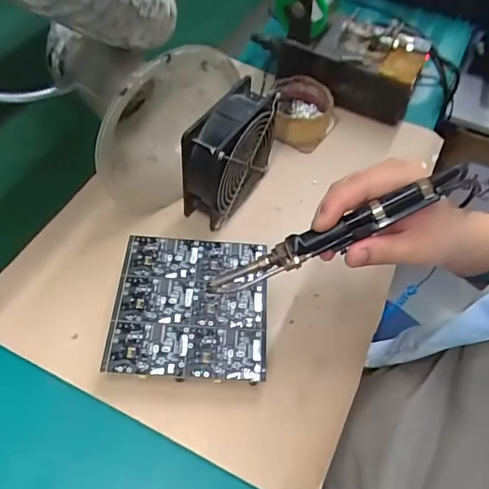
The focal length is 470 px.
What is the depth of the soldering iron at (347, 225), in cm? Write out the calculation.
Edges: (206, 288), (480, 182)
Physical size across the line of sight ≈ 22.3 cm
Size in pixels = sqrt((480 - 206)^2 + (288 - 182)^2) = 294 px
Depth = focal length * physical size / size in pixels = 470 * 22.3 / 294 = 35.6 cm
